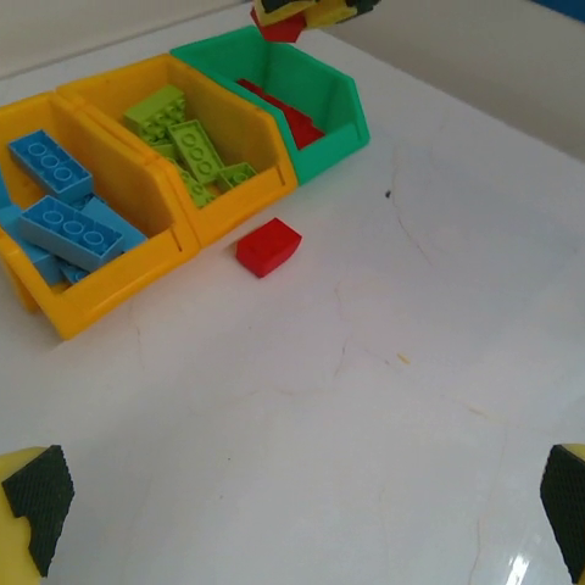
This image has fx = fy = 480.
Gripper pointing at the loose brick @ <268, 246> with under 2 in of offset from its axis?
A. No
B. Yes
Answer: A.
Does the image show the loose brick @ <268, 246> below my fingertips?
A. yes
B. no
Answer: B.
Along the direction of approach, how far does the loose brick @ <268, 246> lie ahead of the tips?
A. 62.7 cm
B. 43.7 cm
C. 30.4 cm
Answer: C.
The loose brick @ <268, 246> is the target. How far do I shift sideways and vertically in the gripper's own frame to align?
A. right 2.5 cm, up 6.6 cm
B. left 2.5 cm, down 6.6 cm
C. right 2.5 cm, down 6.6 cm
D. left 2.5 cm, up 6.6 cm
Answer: B.
